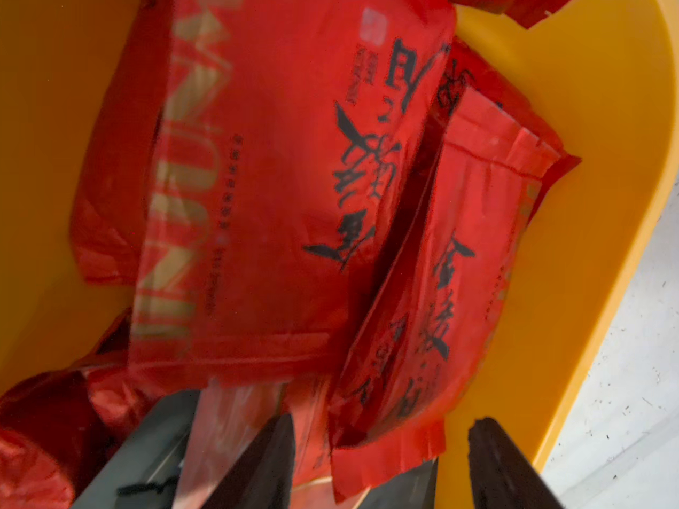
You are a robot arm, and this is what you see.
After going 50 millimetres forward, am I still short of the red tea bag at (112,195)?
Nope
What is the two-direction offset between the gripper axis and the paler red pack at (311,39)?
Left 14 millimetres, up 88 millimetres
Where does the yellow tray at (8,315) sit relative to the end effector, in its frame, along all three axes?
Left 88 millimetres, up 35 millimetres, forward 4 millimetres
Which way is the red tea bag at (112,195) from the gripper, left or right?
Left
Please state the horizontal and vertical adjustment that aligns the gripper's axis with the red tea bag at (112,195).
Left 69 millimetres, up 55 millimetres
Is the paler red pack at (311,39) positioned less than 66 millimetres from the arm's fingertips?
Nope
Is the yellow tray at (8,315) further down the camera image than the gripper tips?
Nope
